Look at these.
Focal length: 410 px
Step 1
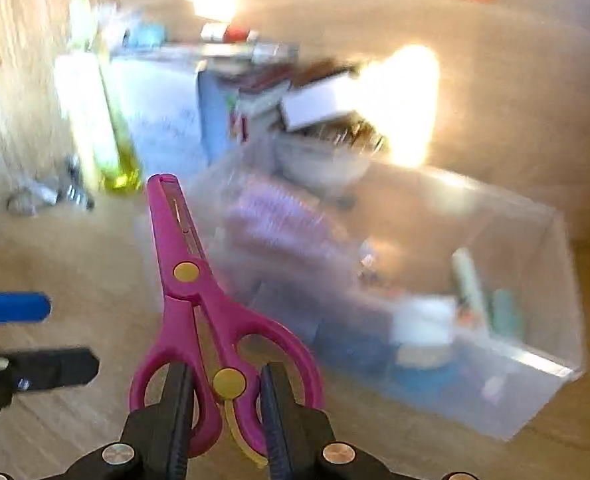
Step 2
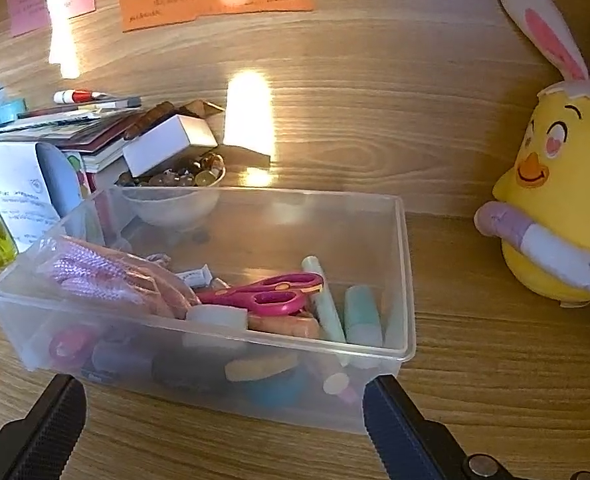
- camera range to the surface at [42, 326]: 8 in
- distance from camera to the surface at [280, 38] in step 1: 17 in
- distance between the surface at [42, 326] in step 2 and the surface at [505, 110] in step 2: 17 in
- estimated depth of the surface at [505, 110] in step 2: 14 in
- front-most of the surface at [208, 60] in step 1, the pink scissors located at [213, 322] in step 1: the pink scissors located at [213, 322] in step 1
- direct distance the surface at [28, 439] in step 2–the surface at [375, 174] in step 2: 16 in
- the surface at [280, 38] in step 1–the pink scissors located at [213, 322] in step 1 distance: 15 in
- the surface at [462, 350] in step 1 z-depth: 7 in
